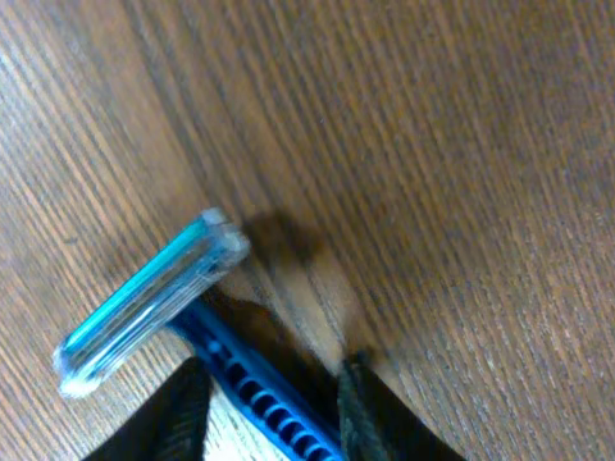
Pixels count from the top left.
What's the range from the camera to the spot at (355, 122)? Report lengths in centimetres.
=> ~8.7 cm
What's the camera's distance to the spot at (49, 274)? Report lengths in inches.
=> ~3.5 in
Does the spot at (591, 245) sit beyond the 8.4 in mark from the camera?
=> nope
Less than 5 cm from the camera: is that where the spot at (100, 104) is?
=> nope
